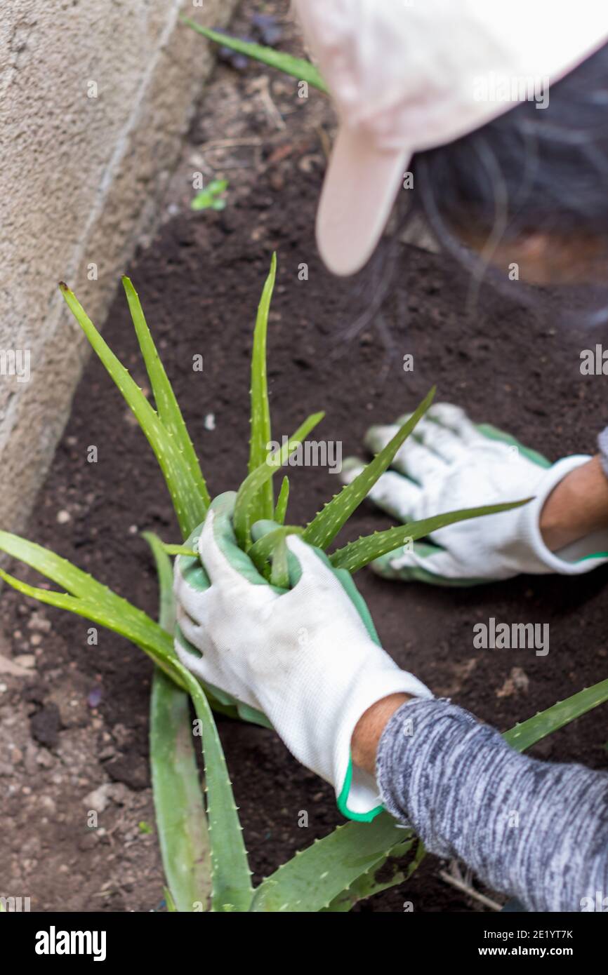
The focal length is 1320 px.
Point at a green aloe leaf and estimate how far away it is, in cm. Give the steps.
Location: (175, 772)
Edges: (155, 535), (190, 910)
Span in the image = sqrt((190 - 155)^2 + (910 - 535)^2) = 377 px
Physical span ≈ 22.6 cm
Distance = focal length * physical span / span in the image = 1320 * 22.6 / 377 = 79.1 cm
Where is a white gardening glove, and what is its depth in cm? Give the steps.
Location: (286, 650)
Edges: (195, 534), (380, 809)
Span in the image = sqrt((380 - 195)^2 + (809 - 534)^2) = 331 px
Physical span ≈ 17.8 cm
Distance = focal length * physical span / span in the image = 1320 * 17.8 / 331 = 71.0 cm
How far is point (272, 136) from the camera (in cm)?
103.7
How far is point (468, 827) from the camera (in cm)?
63.8
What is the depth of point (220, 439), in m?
0.927
